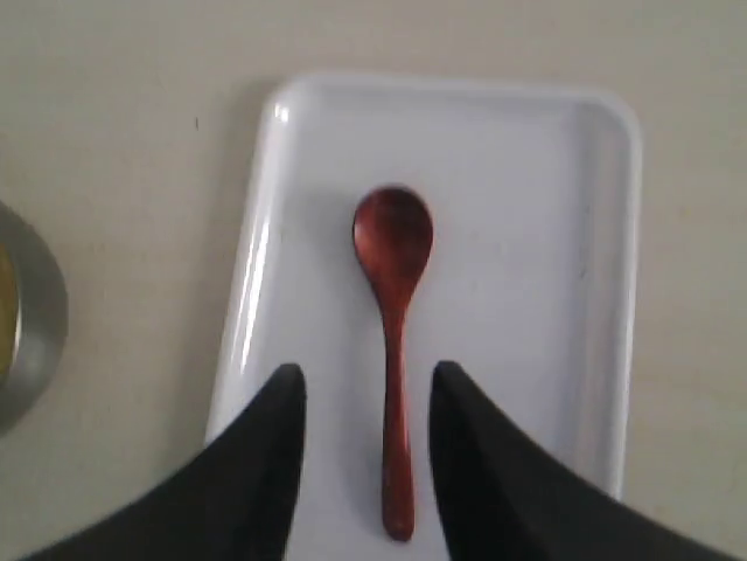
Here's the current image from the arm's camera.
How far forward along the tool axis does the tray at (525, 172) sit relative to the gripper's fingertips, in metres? 0.195m from the fingertips.
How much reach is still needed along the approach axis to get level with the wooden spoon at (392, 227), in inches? That'd be 6.7in.
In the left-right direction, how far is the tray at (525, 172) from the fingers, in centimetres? Maybe 8.3cm to the right.
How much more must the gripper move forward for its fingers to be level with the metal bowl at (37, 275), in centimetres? 14.1cm forward.
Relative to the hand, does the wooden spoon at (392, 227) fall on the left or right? Right!
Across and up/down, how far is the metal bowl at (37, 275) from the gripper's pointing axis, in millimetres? Go 147mm to the left and 26mm down.
